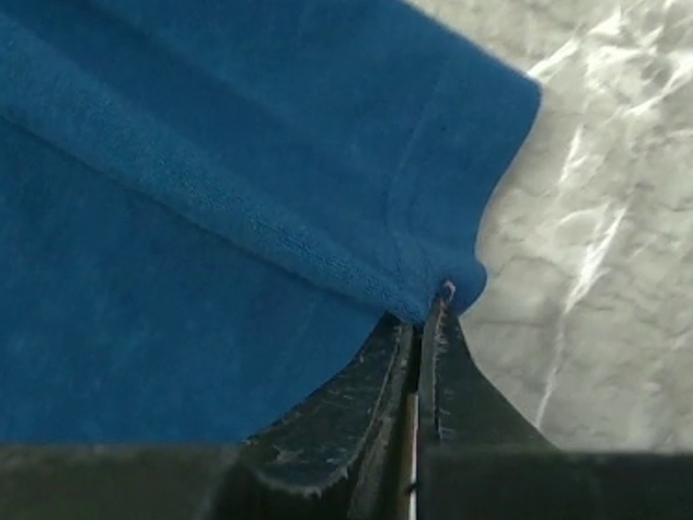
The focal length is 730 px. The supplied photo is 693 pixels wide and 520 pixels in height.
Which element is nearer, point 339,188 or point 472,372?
point 472,372

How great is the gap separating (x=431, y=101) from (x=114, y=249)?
0.267ft

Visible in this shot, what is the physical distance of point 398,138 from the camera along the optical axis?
0.177 metres

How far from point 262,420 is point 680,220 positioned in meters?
0.124

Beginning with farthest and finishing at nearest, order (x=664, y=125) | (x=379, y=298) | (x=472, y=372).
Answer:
1. (x=664, y=125)
2. (x=379, y=298)
3. (x=472, y=372)

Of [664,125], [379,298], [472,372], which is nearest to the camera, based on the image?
[472,372]

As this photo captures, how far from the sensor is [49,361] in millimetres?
175

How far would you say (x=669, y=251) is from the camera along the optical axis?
194 mm

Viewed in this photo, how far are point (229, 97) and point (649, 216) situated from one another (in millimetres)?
115

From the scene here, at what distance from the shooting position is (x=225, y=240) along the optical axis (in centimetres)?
17.4

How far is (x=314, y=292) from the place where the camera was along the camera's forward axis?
175 mm

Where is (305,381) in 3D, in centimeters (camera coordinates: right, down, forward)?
(-0.9, 2.9, 18.0)

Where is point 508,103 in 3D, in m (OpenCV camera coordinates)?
(0.041, -0.040, 0.180)

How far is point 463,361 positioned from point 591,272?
0.096 metres

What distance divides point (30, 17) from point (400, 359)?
11.6 cm

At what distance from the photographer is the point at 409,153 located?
177mm

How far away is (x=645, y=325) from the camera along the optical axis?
0.195m

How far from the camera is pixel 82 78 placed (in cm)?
16.5

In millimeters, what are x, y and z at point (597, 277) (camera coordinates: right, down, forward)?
(68, 5, 192)

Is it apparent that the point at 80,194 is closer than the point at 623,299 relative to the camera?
Yes

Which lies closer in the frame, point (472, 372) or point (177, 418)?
point (472, 372)

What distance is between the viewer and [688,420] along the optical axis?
0.655 ft

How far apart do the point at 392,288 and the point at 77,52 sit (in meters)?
0.087
